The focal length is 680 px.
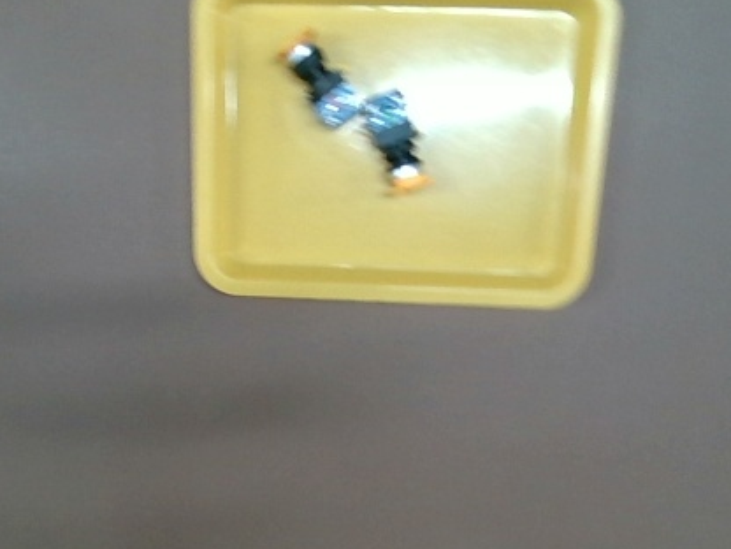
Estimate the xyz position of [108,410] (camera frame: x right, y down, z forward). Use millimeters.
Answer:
(-244, 129, 624)

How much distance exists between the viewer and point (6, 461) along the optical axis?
632 millimetres

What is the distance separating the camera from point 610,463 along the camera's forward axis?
0.628m

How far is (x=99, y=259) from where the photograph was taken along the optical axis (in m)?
0.604

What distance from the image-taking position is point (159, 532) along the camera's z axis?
64.1cm

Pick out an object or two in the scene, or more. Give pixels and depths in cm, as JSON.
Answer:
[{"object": "yellow tray", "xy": [499, 208], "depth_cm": 59.7}]

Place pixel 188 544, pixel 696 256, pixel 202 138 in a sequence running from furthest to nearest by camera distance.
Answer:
pixel 188 544, pixel 696 256, pixel 202 138

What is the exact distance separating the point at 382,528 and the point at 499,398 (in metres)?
0.170

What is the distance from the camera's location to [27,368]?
61.9 cm

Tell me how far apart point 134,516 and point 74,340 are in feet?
0.601

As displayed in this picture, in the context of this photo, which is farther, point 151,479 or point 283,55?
point 151,479

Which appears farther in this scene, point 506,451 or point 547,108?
point 506,451

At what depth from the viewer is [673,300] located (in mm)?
606

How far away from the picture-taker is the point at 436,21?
0.576 meters

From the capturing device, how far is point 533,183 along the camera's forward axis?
23.40 inches

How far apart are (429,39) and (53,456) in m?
0.513

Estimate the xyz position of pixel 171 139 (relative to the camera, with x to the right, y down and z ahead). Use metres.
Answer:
(-0.168, -0.115, 0.589)

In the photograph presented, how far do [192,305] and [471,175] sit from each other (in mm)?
271
